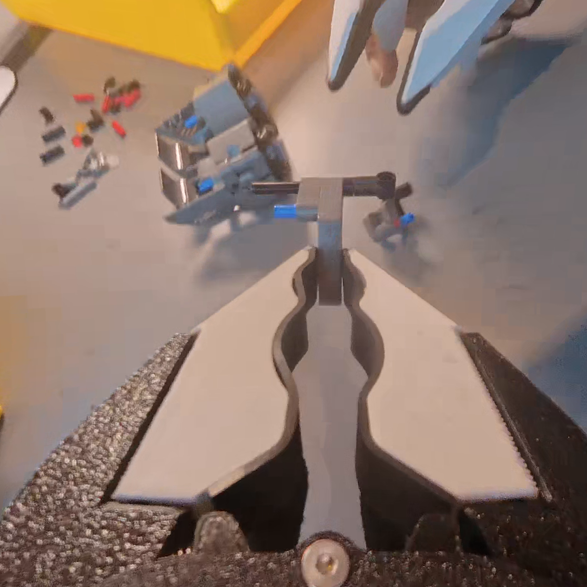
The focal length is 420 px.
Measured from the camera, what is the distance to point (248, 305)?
0.108 meters

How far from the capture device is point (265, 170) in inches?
8.73

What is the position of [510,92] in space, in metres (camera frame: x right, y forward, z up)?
(0.136, 0.252, 0.125)

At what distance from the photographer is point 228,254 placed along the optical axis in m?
0.247

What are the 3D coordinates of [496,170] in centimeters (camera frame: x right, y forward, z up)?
(11.6, 22.8, 7.0)

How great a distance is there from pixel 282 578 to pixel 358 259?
90mm

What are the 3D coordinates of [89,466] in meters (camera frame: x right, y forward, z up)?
(-0.032, 0.071, -0.028)

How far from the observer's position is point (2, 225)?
0.302 m

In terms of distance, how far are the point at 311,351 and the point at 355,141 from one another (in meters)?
0.140

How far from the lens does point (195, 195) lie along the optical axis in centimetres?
25.7

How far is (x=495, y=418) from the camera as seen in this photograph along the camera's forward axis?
7.3 centimetres

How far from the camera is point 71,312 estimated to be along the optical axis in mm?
255

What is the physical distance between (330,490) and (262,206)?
6.32 inches

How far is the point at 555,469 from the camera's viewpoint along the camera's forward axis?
63 millimetres

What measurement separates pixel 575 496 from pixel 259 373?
0.058 meters

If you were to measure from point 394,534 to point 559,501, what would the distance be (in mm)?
120

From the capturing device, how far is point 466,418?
0.073 meters
